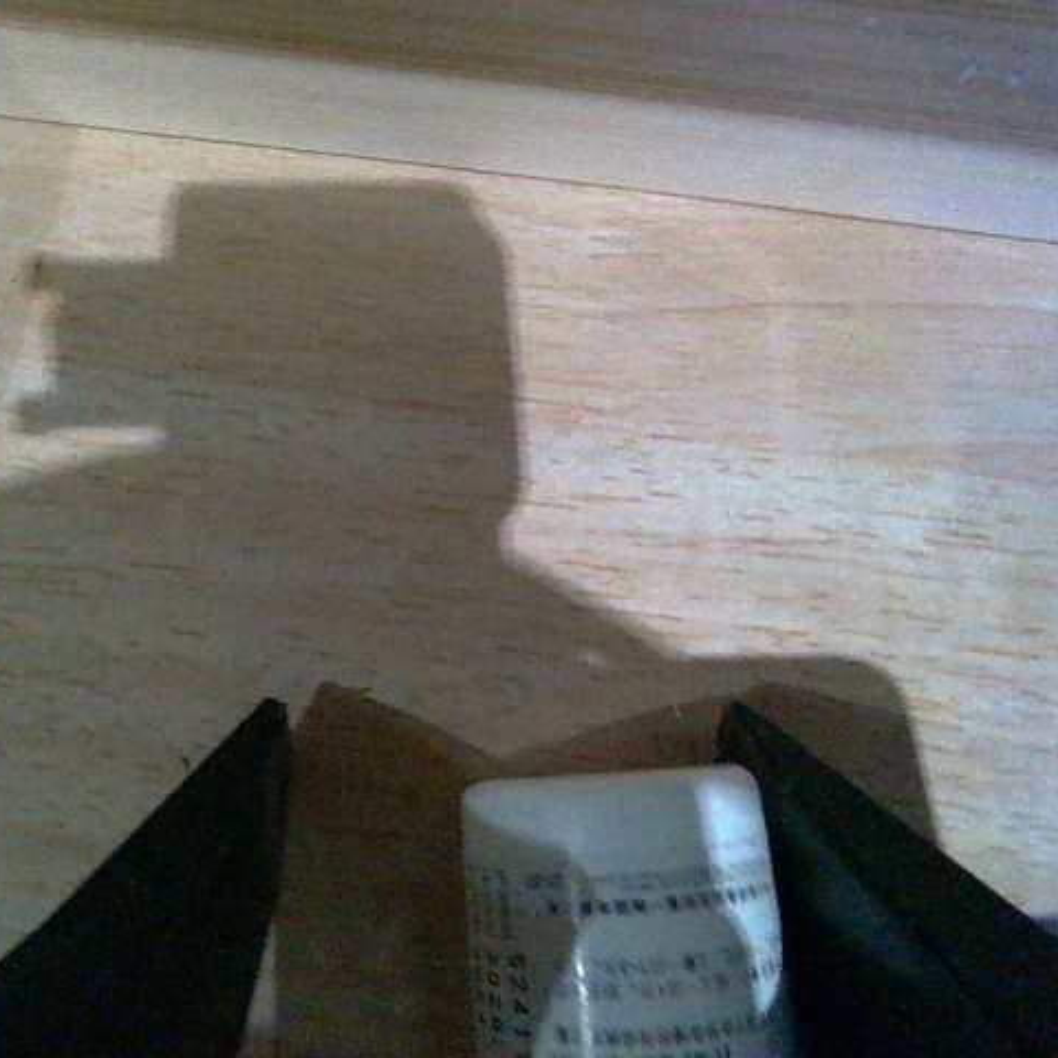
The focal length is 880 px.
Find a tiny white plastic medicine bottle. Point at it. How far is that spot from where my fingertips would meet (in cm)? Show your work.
Where the fingertips would meet: at (499, 736), depth ≈ 10.0 cm
Tiny white plastic medicine bottle: at (624, 893), depth ≈ 7.7 cm
Forward = object depth - fingertip depth = 7.7 - 10.0 = -2.3 cm
Right of the fingertips ≈ 0.9 cm
Down from the fingertips ≈ 0.9 cm
Straight-line distance = √(forward² + right² + down²) = √((-2.3)² + 0.9² + 0.9²) = 2.6 cm
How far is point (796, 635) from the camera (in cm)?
10.8
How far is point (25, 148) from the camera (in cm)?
12.4
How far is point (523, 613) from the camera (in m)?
0.108
